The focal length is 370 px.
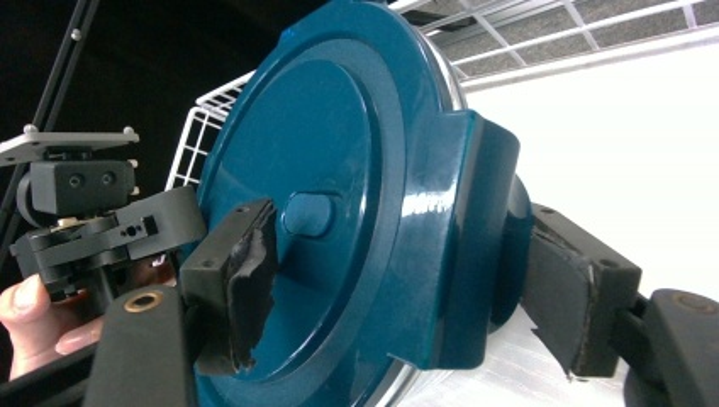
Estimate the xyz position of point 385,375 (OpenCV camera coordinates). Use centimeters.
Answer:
(0.4, 2.9, 6.1)

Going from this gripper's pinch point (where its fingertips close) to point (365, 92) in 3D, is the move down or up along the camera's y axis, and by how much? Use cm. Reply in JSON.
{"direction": "up", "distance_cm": 3.2}

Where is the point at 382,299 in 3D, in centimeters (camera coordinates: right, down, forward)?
(0.4, 1.7, 6.4)

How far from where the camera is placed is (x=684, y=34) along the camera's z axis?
0.110 meters

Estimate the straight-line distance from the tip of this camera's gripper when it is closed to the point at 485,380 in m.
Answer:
0.063

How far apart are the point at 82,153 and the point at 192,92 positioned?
3.336 ft

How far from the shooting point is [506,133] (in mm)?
65

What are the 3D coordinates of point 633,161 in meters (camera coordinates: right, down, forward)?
(0.083, -0.012, 0.111)

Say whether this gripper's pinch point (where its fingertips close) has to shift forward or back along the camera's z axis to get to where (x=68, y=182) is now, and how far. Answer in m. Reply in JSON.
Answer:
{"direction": "forward", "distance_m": 0.082}

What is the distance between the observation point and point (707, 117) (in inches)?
3.97

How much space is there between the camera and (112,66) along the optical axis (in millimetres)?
963

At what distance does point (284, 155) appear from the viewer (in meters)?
0.114

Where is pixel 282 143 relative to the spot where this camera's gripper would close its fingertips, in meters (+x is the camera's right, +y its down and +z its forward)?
(-0.033, -0.026, 0.006)

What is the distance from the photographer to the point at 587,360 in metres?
0.067

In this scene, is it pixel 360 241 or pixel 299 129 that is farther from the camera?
pixel 299 129

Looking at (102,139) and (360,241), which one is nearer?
(360,241)

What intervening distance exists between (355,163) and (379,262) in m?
0.023

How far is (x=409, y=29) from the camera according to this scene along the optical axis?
0.260 feet

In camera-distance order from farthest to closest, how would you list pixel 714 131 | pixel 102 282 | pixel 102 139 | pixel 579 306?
pixel 102 139 > pixel 102 282 > pixel 714 131 > pixel 579 306

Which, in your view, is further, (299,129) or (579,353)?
(299,129)

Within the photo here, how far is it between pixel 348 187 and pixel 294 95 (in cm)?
5.5

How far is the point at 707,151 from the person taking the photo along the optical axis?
0.099 meters

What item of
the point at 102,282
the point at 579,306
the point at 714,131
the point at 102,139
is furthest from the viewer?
the point at 102,139

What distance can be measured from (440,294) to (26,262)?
0.205 metres

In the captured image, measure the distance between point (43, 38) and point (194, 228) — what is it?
1.026 m

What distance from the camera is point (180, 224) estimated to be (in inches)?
6.08

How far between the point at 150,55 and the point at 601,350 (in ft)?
4.038
